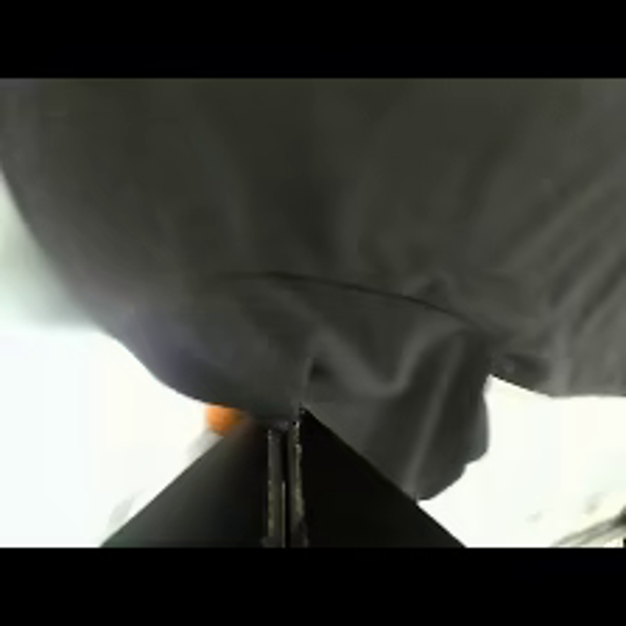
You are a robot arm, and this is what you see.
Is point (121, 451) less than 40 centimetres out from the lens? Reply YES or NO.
YES.
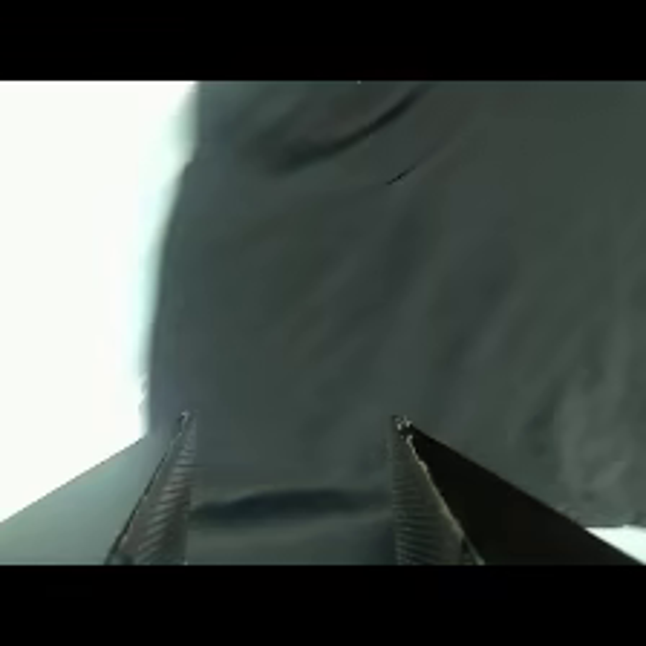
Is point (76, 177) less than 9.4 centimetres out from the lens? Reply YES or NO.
NO.
